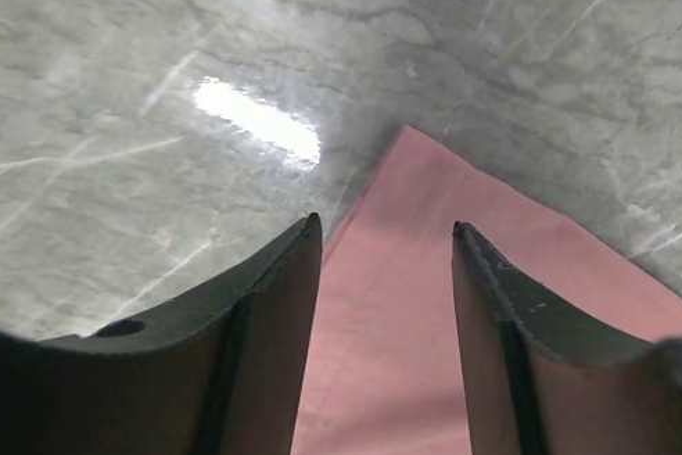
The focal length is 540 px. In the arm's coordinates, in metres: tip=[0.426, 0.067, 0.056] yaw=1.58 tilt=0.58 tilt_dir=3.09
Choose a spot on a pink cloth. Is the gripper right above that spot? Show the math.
Pink cloth: at (383, 421)
Where the gripper would land: (387, 180)
Offset right in the picture ≈ -0.002 m
Offset up in the picture ≈ -0.108 m
Picture right, in the arm's axes = (cos(yaw), sin(yaw)) = (cos(1.58), sin(1.58)) = (-0.009, 1.000)
Picture up, in the arm's axes = (-sin(yaw), cos(yaw)) = (-1.000, -0.009)
Move = offset right * picture right + offset up * picture up = -0.002 * (-0.009, 1.000) + (-0.108) * (-1.000, -0.009) = (0.108, -0.001) m
Goal = tip + move = (0.426, 0.067) + (0.108, -0.001) = (0.534, 0.066) m
Distance to move = sqrt(0.108^2 + (-0.001)^2) = 0.108 m
Lined up (within 0.02 m)? 0.108 >= 0.02, so no
